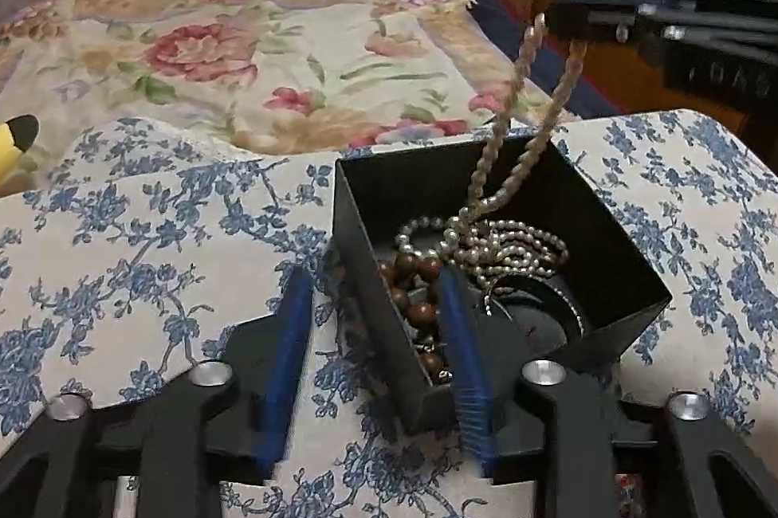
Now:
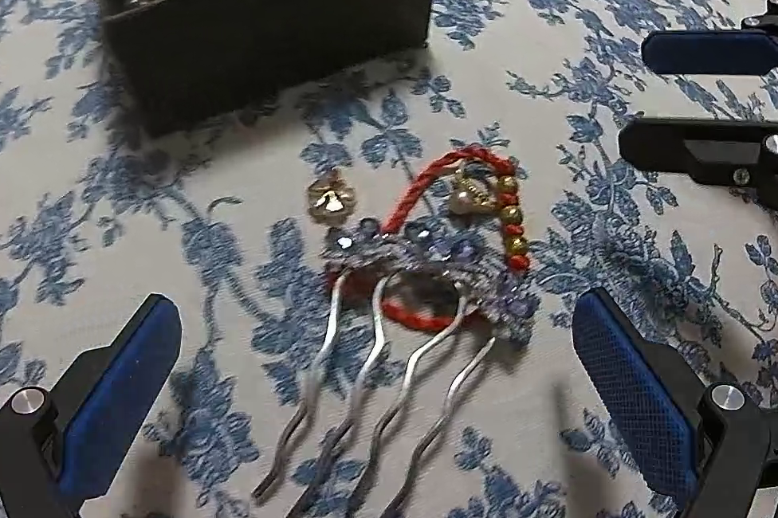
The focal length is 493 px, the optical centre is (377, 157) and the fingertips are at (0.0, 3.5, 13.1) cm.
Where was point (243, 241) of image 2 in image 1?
out of view
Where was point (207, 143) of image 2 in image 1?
[457, 447]
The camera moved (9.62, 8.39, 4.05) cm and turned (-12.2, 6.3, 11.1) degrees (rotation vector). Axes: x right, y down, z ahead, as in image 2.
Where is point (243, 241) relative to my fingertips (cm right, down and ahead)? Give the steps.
Match in image 1: out of view, so can't triangulate
Depth by eye ≈ 15.0 cm
Right of the camera ≈ -4.2 cm
Down from the camera ≈ 2.7 cm
From the fingertips = (right, down, depth) - fingertips = (-4.2, 2.7, 15.0) - (0.0, 3.5, 13.1) = (-4.2, -0.8, 1.9) cm
Between the fingers? no
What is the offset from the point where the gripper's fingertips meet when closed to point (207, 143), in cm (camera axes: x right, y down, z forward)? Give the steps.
Match in image 1: (457, 447)
Lens distortion: too large to triangulate
Depth by eye ≈ 17.5 cm
Right of the camera ≈ -6.3 cm
Down from the camera ≈ -0.5 cm
From the fingertips = (right, down, depth) - fingertips = (-6.3, -0.5, 17.5) - (0.0, 3.5, 13.1) = (-6.3, -4.0, 4.4) cm
Between the fingers? no
